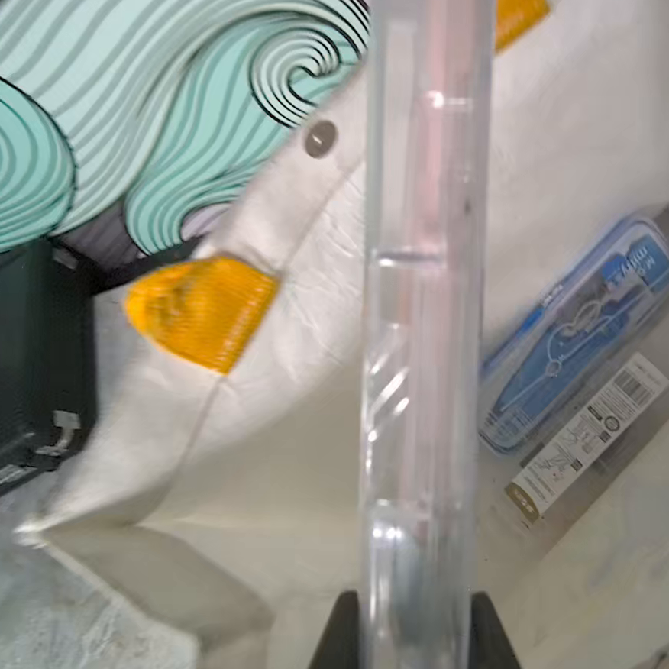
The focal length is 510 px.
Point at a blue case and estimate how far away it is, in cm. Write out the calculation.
Pixel: (588, 318)
Edge pixels: (540, 303), (601, 364)
Size in pixels = √((601 − 540)² + (364 − 303)²) = 86 px
True size ≈ 5.0 cm
Depth = focal length × true size ÷ size in pixels = 510 × 5.0 ÷ 86 = 29.7 cm
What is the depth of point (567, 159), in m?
0.24
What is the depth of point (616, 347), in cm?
30.5
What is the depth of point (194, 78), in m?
0.40
